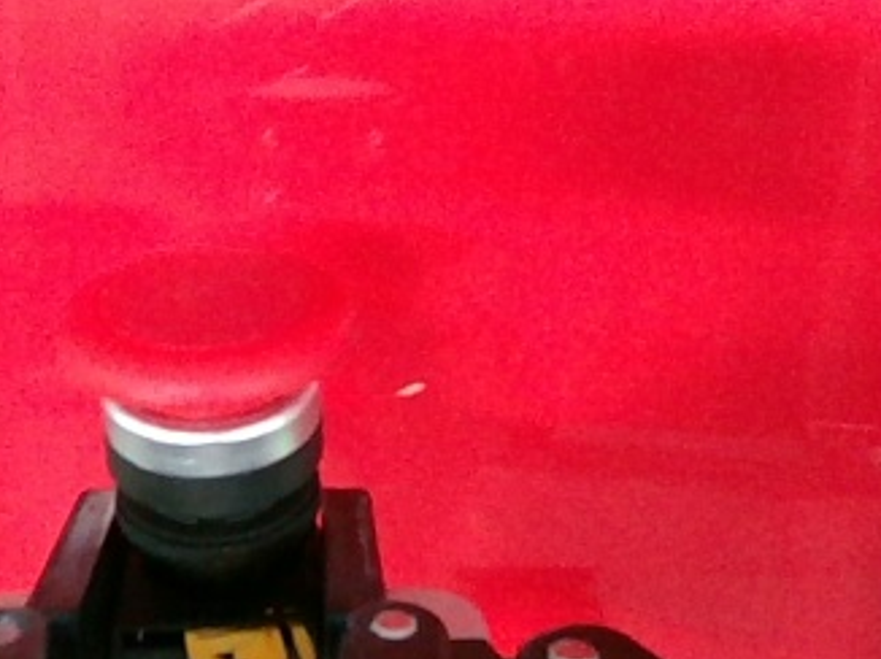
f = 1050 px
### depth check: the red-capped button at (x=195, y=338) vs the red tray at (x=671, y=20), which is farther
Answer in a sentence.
Out of the red-capped button at (x=195, y=338) and the red tray at (x=671, y=20), the one further from the camera is the red tray.

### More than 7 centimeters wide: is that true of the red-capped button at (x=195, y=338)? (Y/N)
N

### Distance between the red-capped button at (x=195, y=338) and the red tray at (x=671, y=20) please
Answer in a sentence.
The vector from the red-capped button at (x=195, y=338) to the red tray at (x=671, y=20) has a length of 100 millimeters.

